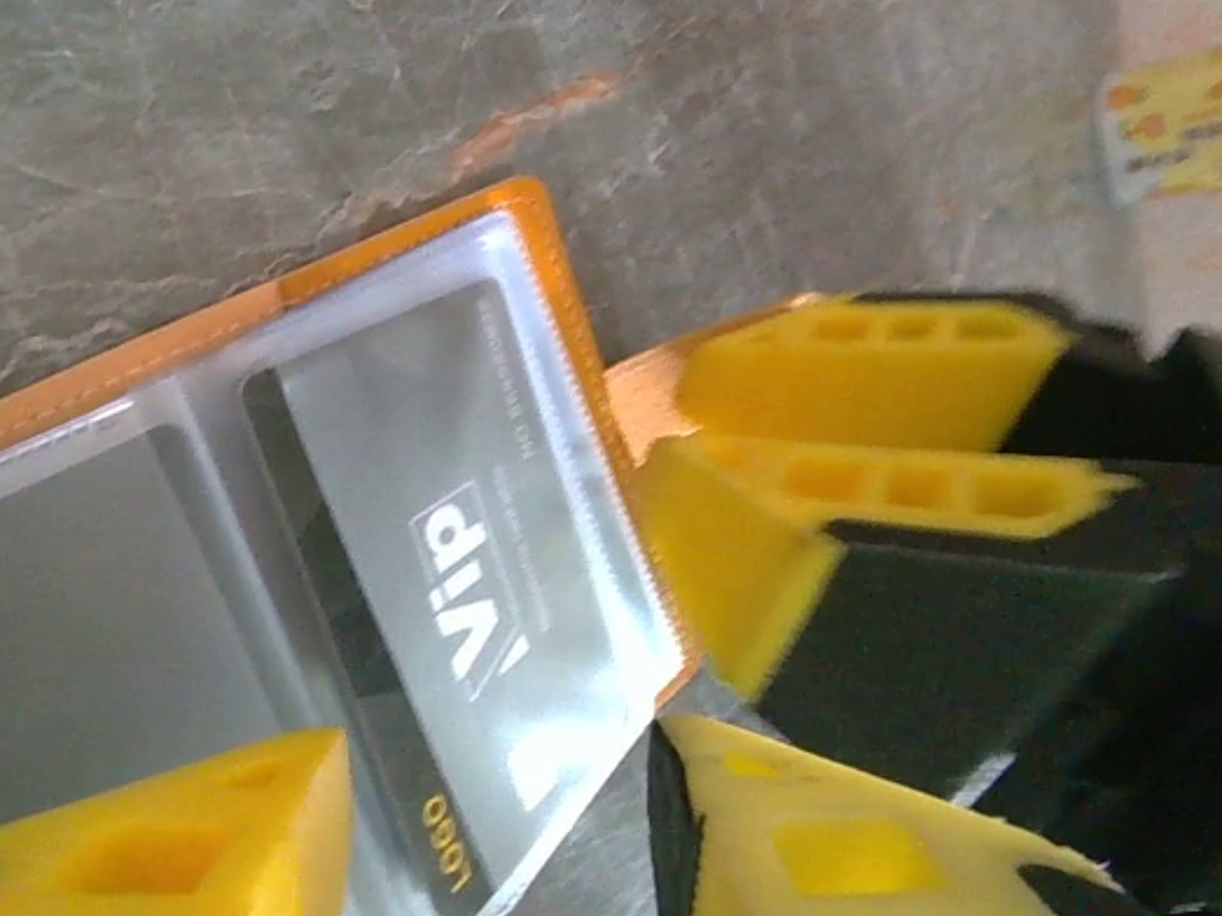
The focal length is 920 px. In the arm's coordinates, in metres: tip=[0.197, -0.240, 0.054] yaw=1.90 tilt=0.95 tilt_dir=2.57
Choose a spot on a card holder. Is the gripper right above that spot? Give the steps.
Card holder: pixel (8, 566)
Going straight down, the gripper lands at: (291, 714)
Offset right in the picture ≈ -0.033 m
Offset up in the picture ≈ 0.021 m
Picture right, in the arm's axes = (cos(yaw), sin(yaw)) = (cos(1.90), sin(1.90)) = (-0.323, 0.946)
Picture up, in the arm's axes = (-sin(yaw), cos(yaw)) = (-0.946, -0.323)
Move = offset right × picture right + offset up × picture up = -0.033 × (-0.323, 0.946) + 0.021 × (-0.946, -0.323) = (-0.009, -0.038) m
Goal = tip + move = (0.197, -0.240) + (-0.009, -0.038) = (0.188, -0.278) m
Length of the move = √((-0.009)² + (-0.038)²) = 0.039 m
Lined up (within 0.02 m)? 0.039 ≥ 0.02, so no
